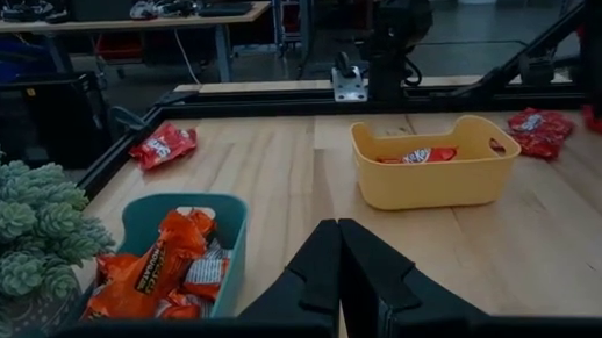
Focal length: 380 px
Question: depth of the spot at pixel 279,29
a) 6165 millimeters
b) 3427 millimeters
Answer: b)

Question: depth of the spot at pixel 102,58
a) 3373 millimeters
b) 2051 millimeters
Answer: a)

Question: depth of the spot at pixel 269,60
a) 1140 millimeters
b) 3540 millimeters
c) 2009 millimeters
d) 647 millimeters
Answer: b)

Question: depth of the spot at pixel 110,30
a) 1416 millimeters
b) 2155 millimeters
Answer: b)

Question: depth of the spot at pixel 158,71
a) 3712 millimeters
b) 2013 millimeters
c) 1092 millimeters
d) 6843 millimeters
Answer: a)

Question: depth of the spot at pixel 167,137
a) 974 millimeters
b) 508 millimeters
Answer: b)

